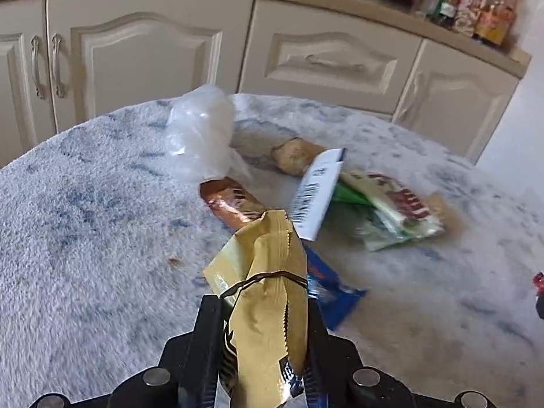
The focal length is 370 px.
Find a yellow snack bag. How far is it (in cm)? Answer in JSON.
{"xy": [265, 322], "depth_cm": 9.6}
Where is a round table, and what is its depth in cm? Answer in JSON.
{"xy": [24, 275], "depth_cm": 16.6}
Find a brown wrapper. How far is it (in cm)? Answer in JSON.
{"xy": [232, 203], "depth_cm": 21.7}
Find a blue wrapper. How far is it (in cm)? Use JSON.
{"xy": [330, 289], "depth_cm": 18.9}
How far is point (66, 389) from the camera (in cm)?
13.1
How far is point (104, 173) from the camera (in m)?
0.236
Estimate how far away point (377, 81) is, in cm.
77.9
